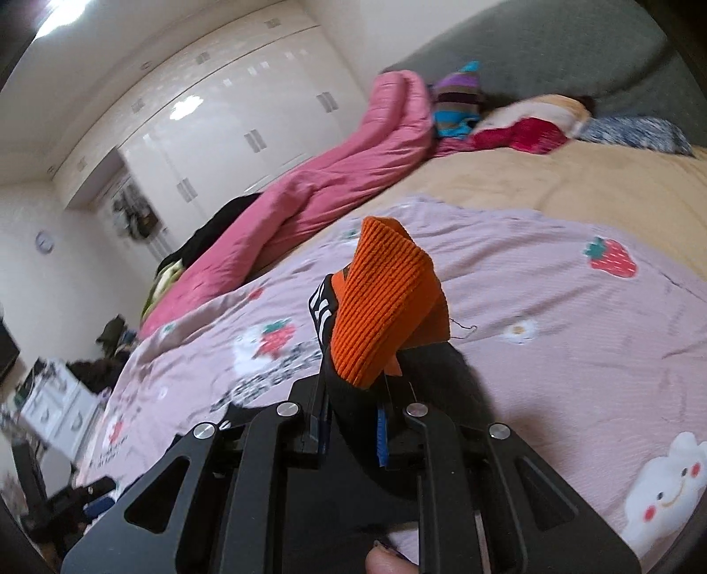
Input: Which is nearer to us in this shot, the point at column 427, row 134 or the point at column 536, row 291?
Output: point at column 536, row 291
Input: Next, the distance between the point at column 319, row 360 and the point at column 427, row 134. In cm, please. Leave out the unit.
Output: 105.5
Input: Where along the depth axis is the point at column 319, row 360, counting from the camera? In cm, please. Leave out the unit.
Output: 34.1
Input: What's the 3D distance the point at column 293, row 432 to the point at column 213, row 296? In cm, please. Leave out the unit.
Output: 76.3
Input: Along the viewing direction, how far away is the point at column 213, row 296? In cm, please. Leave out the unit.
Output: 72.6
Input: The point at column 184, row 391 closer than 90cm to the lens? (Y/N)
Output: Y
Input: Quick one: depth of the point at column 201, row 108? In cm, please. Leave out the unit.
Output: 183.0
